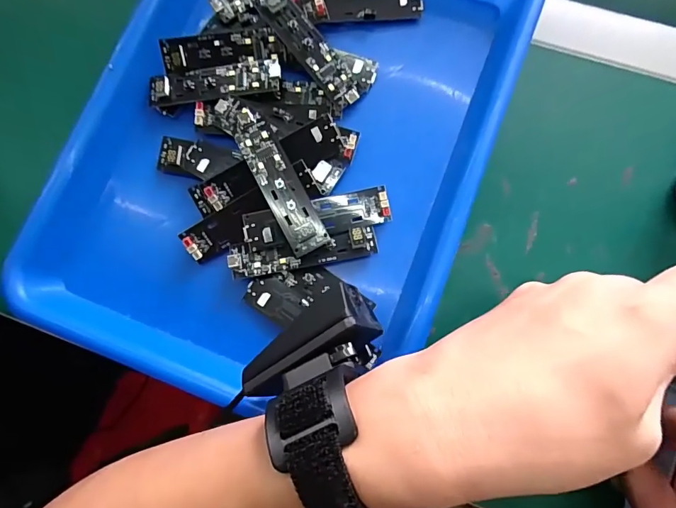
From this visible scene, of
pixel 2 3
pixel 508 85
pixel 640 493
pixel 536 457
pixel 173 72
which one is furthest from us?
pixel 2 3

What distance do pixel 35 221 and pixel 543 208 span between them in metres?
0.318

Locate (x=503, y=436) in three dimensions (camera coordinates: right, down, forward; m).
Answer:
(0.053, 0.058, 0.136)

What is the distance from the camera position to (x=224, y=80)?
0.284 meters

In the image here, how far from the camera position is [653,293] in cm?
15.6

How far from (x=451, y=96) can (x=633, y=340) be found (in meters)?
0.197

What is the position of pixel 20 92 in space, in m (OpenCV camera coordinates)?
(-0.296, -0.151, 0.399)

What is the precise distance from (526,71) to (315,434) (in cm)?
26.8

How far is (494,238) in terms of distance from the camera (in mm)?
274

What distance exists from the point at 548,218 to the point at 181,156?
24.1cm

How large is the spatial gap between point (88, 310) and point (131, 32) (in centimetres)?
18.4

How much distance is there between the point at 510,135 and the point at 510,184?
0.034m

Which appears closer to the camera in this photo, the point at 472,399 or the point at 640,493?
the point at 472,399

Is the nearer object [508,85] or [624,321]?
[624,321]

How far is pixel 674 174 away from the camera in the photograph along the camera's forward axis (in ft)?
0.888

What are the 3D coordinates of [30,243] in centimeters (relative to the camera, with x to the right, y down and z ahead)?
(-18.8, -0.7, 26.1)

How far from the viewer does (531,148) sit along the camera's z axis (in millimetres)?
282

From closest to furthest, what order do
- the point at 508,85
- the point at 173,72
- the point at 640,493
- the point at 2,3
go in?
the point at 640,493
the point at 508,85
the point at 173,72
the point at 2,3

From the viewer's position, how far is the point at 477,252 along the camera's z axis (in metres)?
0.273

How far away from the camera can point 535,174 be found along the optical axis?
11.03 inches

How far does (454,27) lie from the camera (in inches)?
11.76

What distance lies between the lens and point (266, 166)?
0.259 metres
